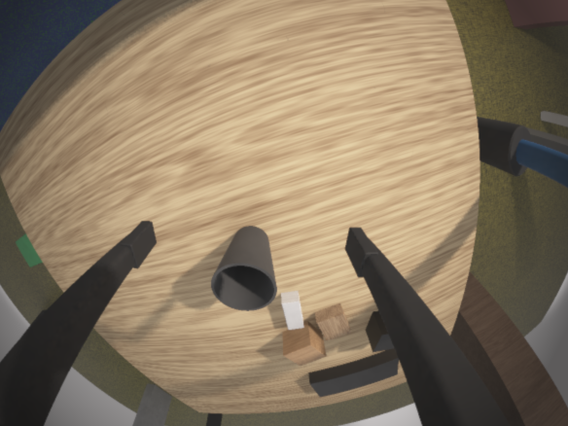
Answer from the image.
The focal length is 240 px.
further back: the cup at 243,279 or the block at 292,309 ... block
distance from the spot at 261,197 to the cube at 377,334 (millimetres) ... 309
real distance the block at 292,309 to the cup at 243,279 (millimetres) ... 109
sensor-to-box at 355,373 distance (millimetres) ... 439
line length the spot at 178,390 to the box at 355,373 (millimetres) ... 548
